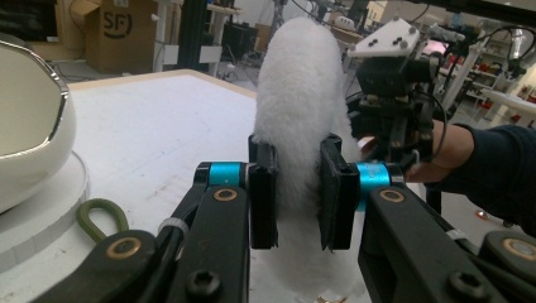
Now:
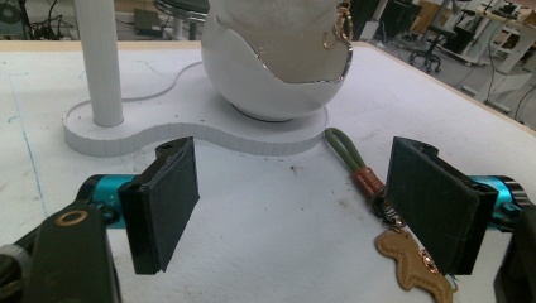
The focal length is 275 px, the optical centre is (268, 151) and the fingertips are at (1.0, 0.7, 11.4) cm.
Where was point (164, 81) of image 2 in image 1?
out of view
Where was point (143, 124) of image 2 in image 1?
out of view
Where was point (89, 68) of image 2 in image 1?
out of view
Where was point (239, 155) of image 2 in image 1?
out of view
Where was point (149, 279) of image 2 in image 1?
out of view
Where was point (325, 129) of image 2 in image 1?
[78, 205]
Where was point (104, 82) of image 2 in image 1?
out of view
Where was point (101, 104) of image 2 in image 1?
out of view
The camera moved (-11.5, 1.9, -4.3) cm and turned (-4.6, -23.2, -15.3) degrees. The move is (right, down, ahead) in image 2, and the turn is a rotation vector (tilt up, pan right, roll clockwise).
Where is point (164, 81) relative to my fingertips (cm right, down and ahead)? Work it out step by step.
Match in image 1: out of view, so can't triangulate
Depth by eye ≈ 28.9 cm
Right of the camera = (x - centre x) · depth / focal length = (164 - 268) · 28.9 / 275 = -10.9 cm
Down from the camera = (y - centre y) · depth / focal length = (81 - 151) · 28.9 / 275 = -7.4 cm
Offset = (right, down, depth) - fingertips = (-10.9, -7.4, 28.9) - (1.0, 0.7, 11.4) = (-11.9, -8.1, 17.5) cm
Between the fingers? no
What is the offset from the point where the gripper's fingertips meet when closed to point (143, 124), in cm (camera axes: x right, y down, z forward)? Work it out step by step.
Match in image 1: out of view, so can't triangulate
Depth by eye ≈ 21.7 cm
Right of the camera = (x - centre x) · depth / focal length = (143 - 268) · 21.7 / 275 = -9.9 cm
Down from the camera = (y - centre y) · depth / focal length = (124 - 151) · 21.7 / 275 = -2.1 cm
Offset = (right, down, depth) - fingertips = (-9.9, -2.1, 21.7) - (1.0, 0.7, 11.4) = (-10.9, -2.8, 10.3) cm
Between the fingers? no
